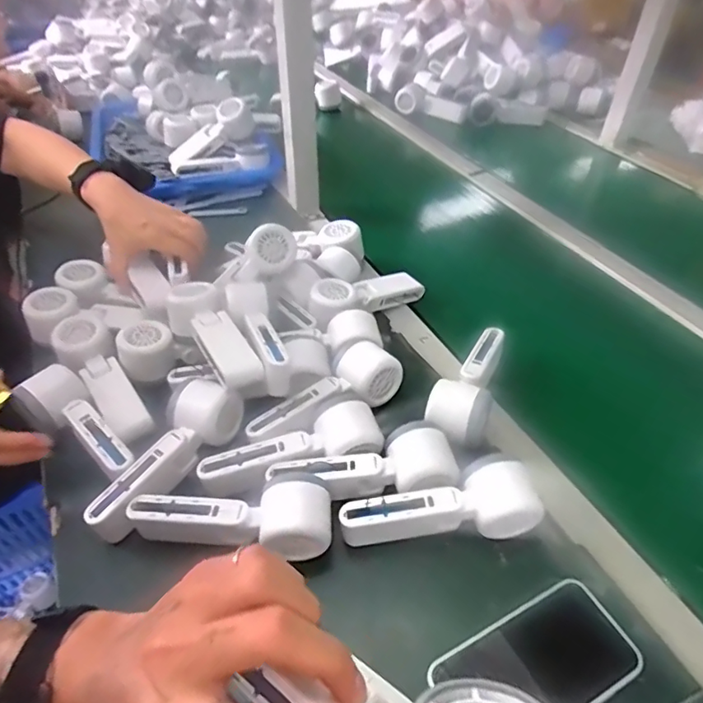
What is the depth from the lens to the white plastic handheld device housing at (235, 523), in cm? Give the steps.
Edge pixels: (128, 518), (331, 518)
Physical size parallel to the image plane ≈ 16.7 cm
Size in the image = 331 − 128 = 203 px
Focal length ≈ 520 px
Depth = focal length × physical size / size in the image = 520 × 16.7 / 203 = 42.8 cm
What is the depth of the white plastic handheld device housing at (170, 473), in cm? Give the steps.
Edge pixels: (95, 532), (240, 396)
Physical size parallel to the image plane ≈ 18.0 cm
Size in the image = √((240 − 95)² + (532 − 396)²) = 199 px
Depth = focal length × physical size / size in the image = 520 × 18.0 / 199 = 47.0 cm
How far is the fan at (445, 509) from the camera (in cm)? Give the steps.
Edge pixels: (348, 545), (532, 485)
Physical size parallel to the image plane ≈ 16.3 cm
Size in the image = √((532 − 348)² + (545 − 485)²) = 194 px
Depth = focal length × physical size / size in the image = 520 × 16.3 / 194 = 43.7 cm
